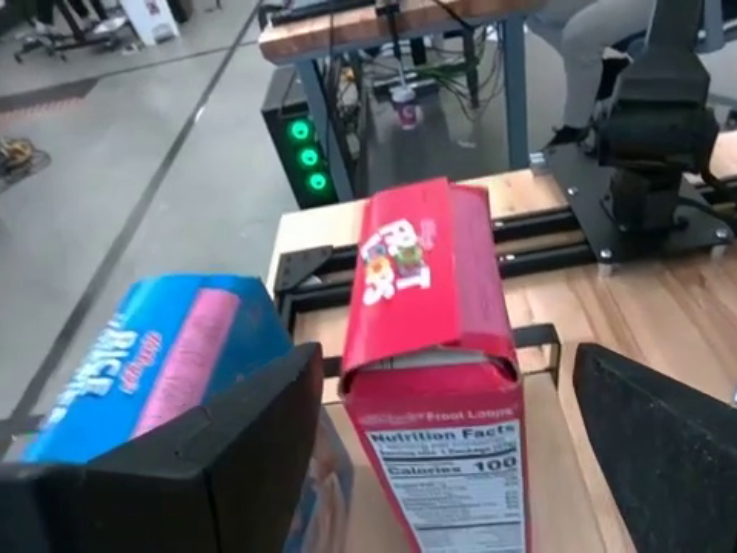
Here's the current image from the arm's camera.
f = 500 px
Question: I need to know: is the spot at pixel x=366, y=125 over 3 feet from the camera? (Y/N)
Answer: Y.

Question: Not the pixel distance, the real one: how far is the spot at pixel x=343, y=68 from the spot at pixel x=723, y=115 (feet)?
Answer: 5.7 feet.

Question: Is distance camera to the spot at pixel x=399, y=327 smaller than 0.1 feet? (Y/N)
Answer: N.

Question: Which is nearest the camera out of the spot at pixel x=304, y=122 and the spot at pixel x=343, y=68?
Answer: The spot at pixel x=304, y=122.

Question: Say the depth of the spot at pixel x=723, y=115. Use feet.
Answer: 6.6 feet.

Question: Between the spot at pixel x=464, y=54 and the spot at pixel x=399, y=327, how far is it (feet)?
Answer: 9.2 feet.

